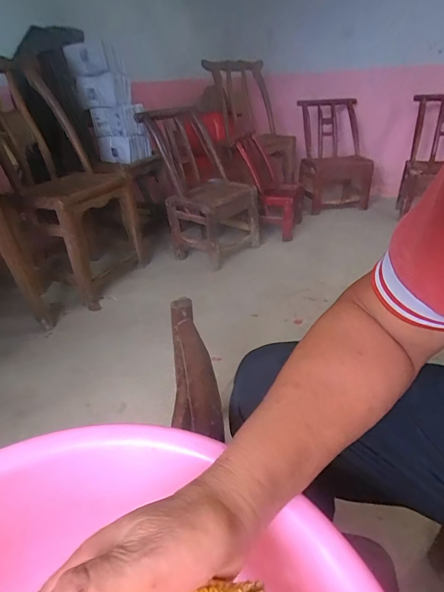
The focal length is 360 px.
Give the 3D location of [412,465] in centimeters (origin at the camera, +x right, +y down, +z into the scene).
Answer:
(19.0, 16.9, 35.7)

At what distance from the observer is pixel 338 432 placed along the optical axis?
265mm

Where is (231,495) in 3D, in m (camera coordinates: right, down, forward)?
(0.006, 0.112, 0.203)

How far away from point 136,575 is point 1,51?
4.648ft

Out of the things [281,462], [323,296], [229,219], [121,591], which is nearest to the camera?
[121,591]

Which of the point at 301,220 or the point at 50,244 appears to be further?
the point at 301,220

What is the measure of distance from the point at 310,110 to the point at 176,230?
1.428 meters

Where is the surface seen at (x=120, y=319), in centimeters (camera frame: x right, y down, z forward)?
(-37.8, 8.6, 133.3)

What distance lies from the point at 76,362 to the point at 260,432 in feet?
3.263

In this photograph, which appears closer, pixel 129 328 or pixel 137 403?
pixel 137 403

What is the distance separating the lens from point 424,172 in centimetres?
208.3

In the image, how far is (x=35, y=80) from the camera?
1.195 m

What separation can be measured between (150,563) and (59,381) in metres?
0.973

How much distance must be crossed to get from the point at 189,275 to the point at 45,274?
1.976ft

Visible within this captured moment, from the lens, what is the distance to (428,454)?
1.167 feet

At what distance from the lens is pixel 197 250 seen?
5.585 ft

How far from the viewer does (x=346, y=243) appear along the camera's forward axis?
2.232 meters

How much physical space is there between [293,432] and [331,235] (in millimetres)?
2151

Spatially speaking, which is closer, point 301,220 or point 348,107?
point 301,220

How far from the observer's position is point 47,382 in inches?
40.19

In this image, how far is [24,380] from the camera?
3.325 ft

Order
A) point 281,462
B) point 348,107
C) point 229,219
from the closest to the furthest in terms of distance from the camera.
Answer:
1. point 281,462
2. point 229,219
3. point 348,107

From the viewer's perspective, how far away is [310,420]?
0.254 meters
